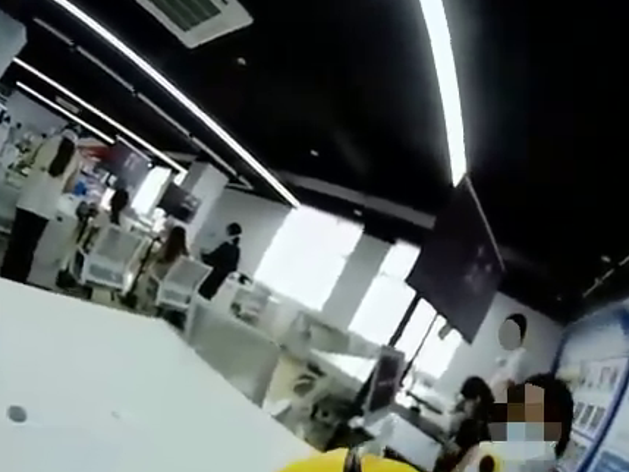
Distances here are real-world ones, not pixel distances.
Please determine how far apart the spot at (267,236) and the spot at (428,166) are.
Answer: It's about 3.44 m.
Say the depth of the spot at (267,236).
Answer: Maybe 5.75 m.
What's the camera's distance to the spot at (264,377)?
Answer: It's 1.03 m away.
